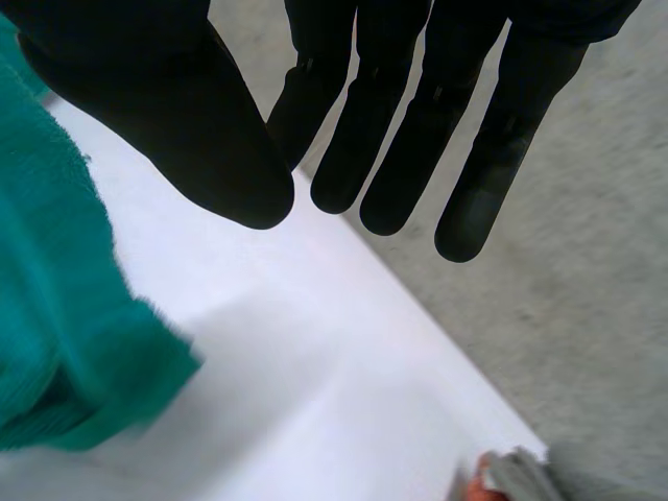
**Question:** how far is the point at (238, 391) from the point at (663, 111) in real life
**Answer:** The vector from the point at (663, 111) to the point at (238, 391) has a length of 57 cm.

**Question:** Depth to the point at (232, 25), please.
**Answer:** The z-distance from the camera to the point at (232, 25) is 71 cm.

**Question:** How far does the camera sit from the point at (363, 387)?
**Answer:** The camera is separated from the point at (363, 387) by 39 cm.

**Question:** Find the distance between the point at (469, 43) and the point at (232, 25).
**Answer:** The Euclidean distance from the point at (469, 43) to the point at (232, 25) measures 71 cm.

